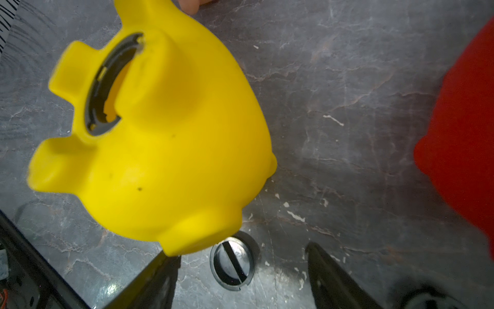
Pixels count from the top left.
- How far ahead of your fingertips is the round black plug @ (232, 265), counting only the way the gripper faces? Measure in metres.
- Something like 0.026m.
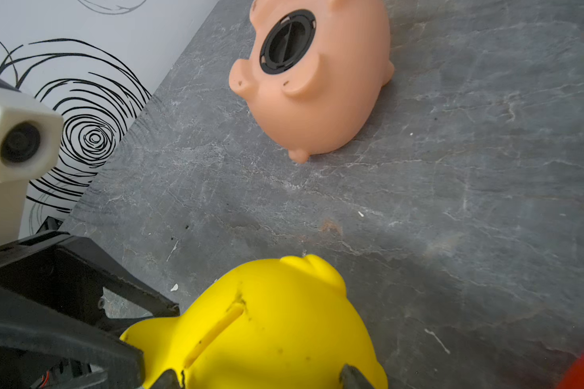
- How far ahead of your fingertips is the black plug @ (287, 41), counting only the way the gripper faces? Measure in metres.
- Something like 0.154m.
